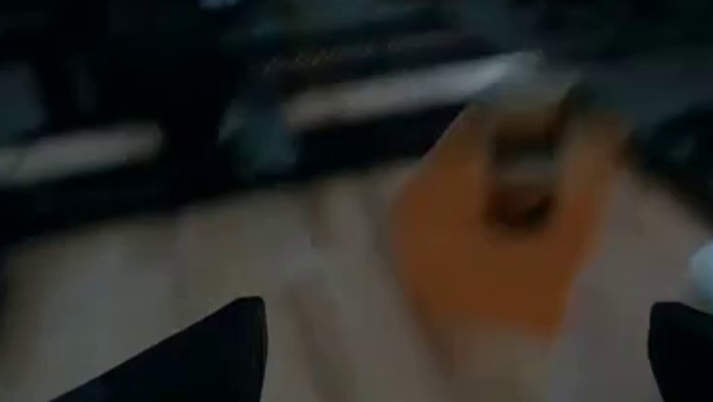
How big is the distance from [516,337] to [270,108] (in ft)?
1.086

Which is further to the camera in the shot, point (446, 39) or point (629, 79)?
point (446, 39)

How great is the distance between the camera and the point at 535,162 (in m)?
0.428

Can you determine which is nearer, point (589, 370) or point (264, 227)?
point (589, 370)

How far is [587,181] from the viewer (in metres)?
0.464

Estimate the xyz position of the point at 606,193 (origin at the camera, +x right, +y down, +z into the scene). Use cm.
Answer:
(20.5, -0.6, 49.8)

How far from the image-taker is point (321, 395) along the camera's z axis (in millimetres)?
355

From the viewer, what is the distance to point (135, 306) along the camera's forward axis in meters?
0.434

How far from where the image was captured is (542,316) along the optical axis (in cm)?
37.7

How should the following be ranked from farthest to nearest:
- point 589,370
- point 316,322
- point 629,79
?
1. point 629,79
2. point 316,322
3. point 589,370

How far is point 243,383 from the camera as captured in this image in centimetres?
9.6

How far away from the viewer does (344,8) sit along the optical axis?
3.787 m

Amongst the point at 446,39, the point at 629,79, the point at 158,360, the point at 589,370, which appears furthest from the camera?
the point at 446,39

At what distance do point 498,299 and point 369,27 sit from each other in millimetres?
3260

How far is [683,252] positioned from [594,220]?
0.219ft

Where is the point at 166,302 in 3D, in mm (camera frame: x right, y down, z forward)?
(-128, 69, 435)

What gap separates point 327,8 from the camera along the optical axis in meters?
3.809

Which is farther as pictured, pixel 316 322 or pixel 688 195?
pixel 688 195

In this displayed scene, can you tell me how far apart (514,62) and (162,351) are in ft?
2.337

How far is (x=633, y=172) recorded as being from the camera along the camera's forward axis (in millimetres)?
522

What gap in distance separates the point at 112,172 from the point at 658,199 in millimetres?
458

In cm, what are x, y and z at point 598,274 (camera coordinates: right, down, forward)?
(16.7, 5.0, 41.8)

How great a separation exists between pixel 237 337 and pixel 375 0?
4012 mm
